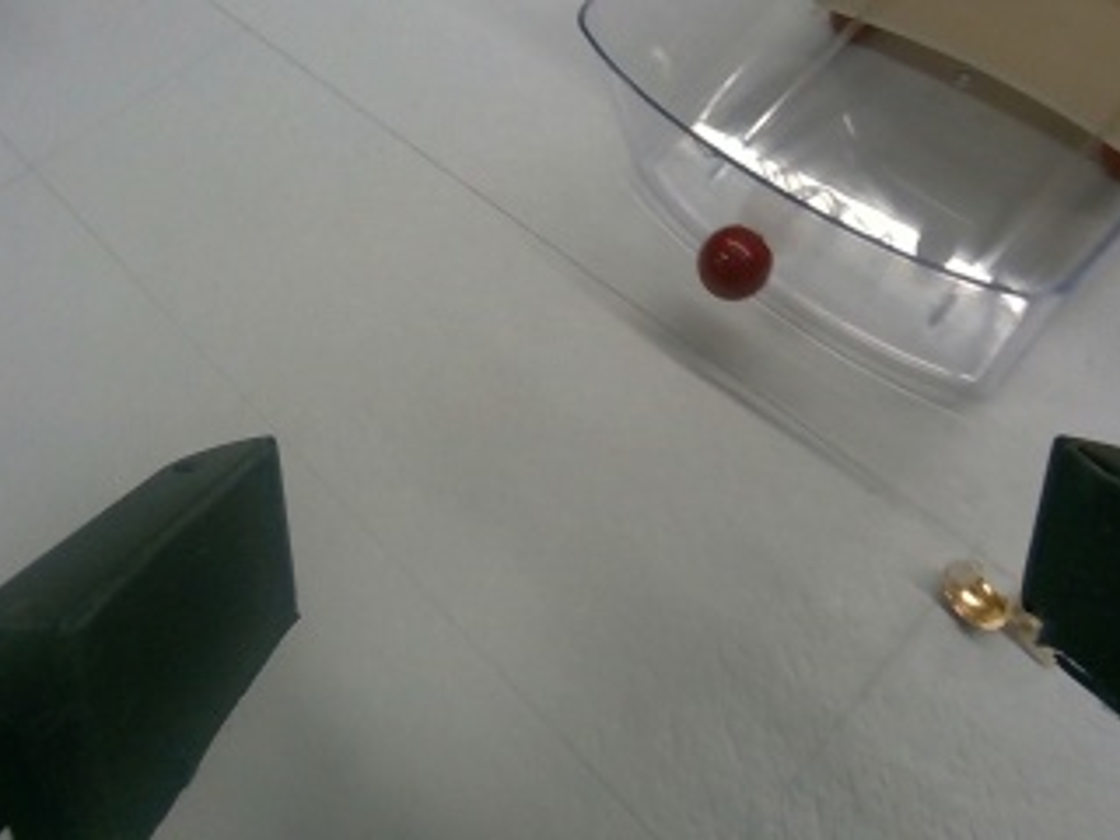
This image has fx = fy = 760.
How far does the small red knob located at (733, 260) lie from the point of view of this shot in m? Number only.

0.17

